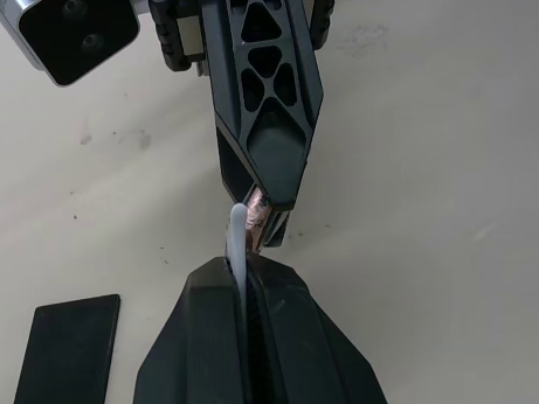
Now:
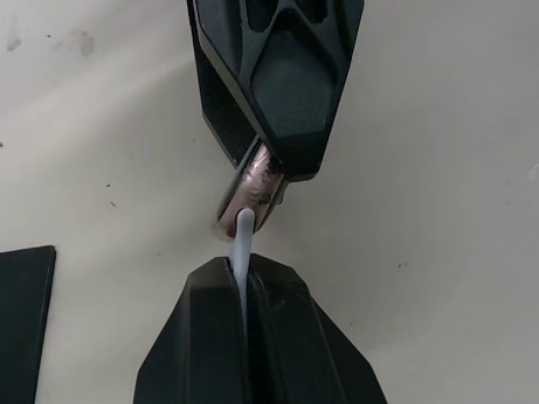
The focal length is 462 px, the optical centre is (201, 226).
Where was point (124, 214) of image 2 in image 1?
[174, 270]
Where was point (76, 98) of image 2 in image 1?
[135, 182]
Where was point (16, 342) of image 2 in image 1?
[88, 369]
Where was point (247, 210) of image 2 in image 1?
moved
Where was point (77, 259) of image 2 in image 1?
[137, 305]
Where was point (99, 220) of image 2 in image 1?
[154, 274]
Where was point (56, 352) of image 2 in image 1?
[120, 376]
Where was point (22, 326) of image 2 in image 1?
[93, 357]
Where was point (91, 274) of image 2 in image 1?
[148, 316]
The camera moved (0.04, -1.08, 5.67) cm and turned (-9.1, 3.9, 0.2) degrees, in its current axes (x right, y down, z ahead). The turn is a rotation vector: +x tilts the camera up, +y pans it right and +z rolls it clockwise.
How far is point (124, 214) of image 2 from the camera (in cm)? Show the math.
Match in image 1: (174, 270)
Lens distortion: small
Corrected for the turn = (174, 270) rotated by (9.1, -3.9, -0.2) degrees = (142, 197)
Parallax in x = 142 - 124 = 18 px
Pixels from centre = 142 - 201 = -59 px
Depth = (focal length * move right - pixels from centre * move ahead) / parallax = (462 * 0.04 - (-59) * 5.67) / 18 = (18.48 - (-334.53)) / 18 = 353.01 / 18 = 19.6 cm
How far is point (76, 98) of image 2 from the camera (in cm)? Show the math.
Match in image 1: (135, 182)
Lens distortion: small
Corrected for the turn = (135, 182) rotated by (9.1, -3.9, -0.2) degrees = (100, 105)
Parallax in x = 100 - 76 = 24 px
Pixels from centre = 100 - 201 = -101 px
Depth = (focal length * move right - pixels from centre * move ahead) / parallax = (462 * 0.04 - (-101) * 5.67) / 24 = (18.48 - (-572.67)) / 24 = 591.15 / 24 = 24.6 cm
